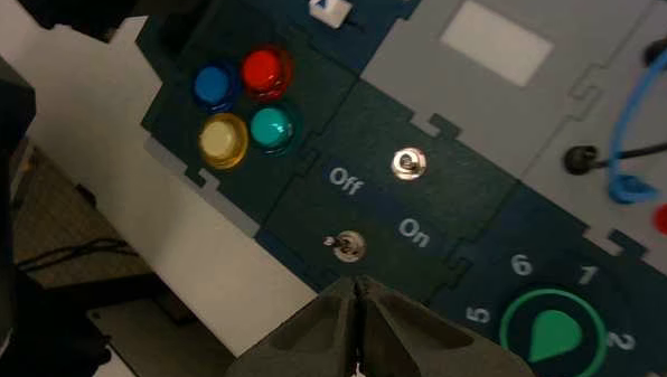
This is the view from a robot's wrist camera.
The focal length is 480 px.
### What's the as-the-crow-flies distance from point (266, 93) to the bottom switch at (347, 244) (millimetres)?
99 millimetres

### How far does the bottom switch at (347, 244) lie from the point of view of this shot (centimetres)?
25.6 centimetres

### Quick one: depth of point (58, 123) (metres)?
0.456 metres

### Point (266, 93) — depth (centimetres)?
27.7 centimetres

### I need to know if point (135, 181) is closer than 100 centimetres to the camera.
yes

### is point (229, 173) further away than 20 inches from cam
no

